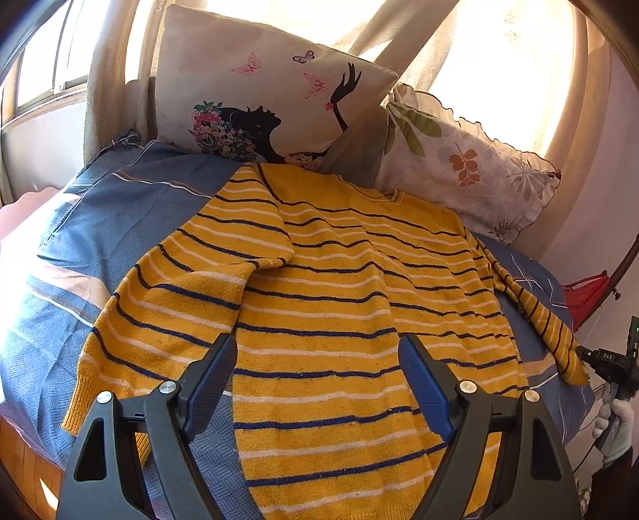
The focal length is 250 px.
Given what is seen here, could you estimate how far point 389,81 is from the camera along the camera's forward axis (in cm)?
27.6

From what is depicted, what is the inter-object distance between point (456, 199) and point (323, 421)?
1.582 feet

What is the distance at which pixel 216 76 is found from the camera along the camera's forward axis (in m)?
0.250

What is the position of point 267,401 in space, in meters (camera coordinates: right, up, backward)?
(-0.037, -0.095, -0.156)

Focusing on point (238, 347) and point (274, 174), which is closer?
point (238, 347)

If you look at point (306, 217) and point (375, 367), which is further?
point (306, 217)

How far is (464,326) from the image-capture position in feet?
0.820

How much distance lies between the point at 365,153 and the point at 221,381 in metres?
0.482

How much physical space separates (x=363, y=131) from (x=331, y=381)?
442 millimetres

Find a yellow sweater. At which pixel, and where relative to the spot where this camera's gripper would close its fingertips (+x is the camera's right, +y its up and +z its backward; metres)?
[340,303], offset (0.022, 0.001, -0.107)

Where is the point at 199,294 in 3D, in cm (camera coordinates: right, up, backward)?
(-9.9, -2.2, -18.8)

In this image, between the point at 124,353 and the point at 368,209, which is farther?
the point at 368,209

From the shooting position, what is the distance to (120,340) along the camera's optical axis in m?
0.143

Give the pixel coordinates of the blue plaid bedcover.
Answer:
(100,223)

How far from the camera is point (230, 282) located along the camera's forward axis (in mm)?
187

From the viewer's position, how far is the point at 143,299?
17.7cm

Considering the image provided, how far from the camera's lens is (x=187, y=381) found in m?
0.070

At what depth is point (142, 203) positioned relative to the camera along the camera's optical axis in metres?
0.265

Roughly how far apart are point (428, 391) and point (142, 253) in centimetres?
27.6
